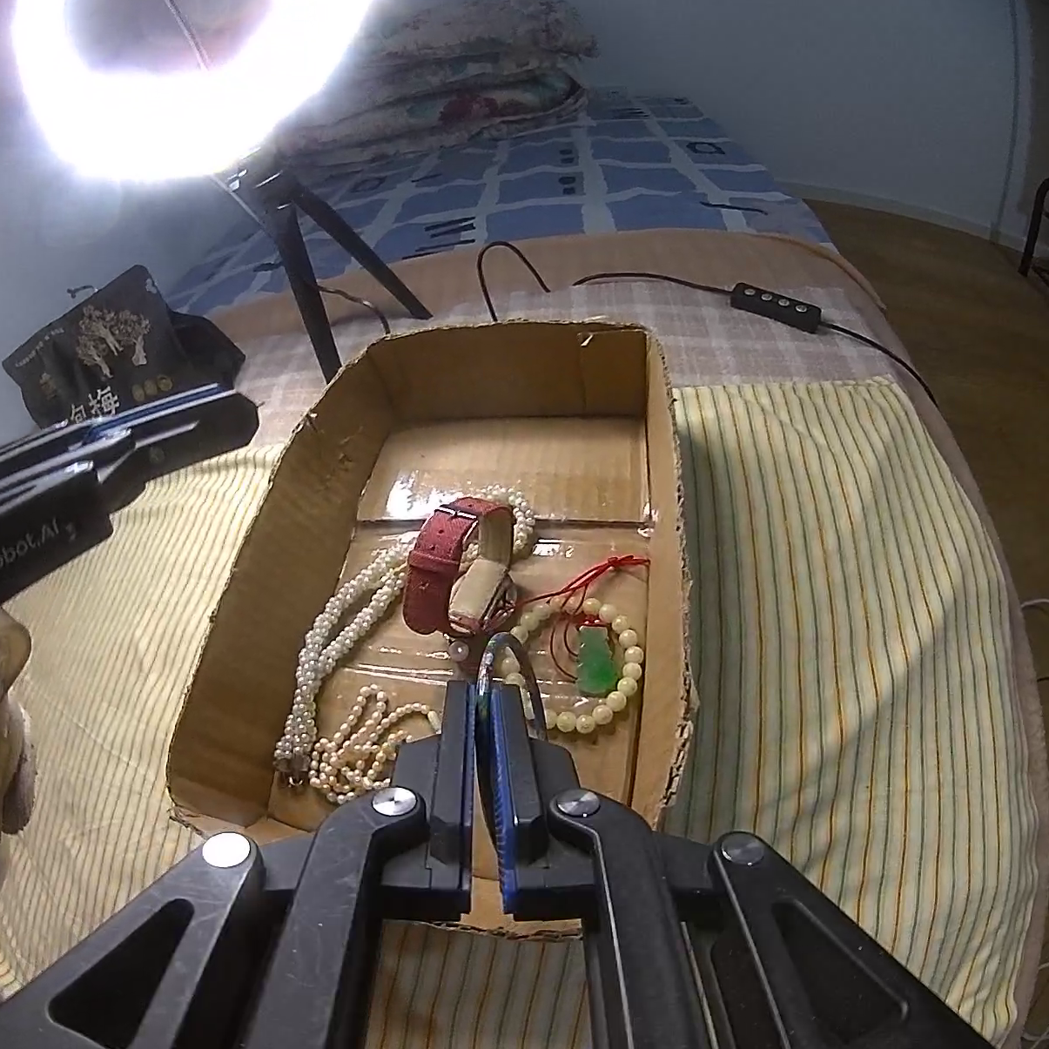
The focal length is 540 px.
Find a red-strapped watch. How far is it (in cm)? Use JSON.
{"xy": [435, 604], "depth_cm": 20.1}
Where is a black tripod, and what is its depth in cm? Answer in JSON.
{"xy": [272, 196], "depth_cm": 29.2}
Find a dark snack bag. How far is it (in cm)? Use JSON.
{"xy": [111, 357], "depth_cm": 37.6}
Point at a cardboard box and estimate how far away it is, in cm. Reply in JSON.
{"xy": [561, 412], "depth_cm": 29.5}
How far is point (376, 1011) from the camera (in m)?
0.155
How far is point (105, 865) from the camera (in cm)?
21.4
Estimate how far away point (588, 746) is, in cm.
19.6
